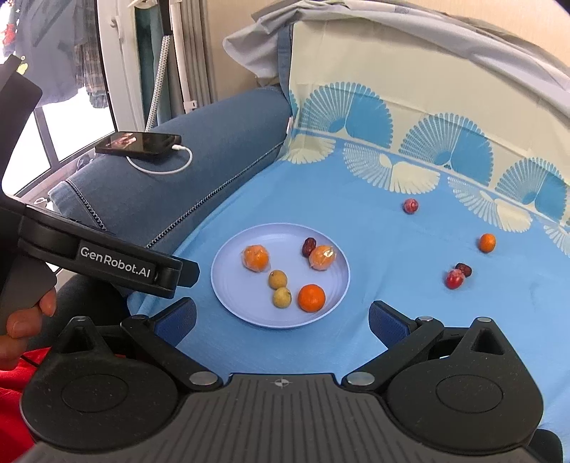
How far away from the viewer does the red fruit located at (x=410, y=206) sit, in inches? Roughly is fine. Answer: Roughly 19in
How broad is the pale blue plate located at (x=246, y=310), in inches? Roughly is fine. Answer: Roughly 8in
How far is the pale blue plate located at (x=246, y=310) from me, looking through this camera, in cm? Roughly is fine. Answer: Roughly 34cm
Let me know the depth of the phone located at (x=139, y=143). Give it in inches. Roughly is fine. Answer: Roughly 15in
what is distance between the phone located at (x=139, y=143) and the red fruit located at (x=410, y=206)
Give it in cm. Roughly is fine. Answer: Roughly 52cm
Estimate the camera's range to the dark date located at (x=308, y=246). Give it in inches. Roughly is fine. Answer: Roughly 16in
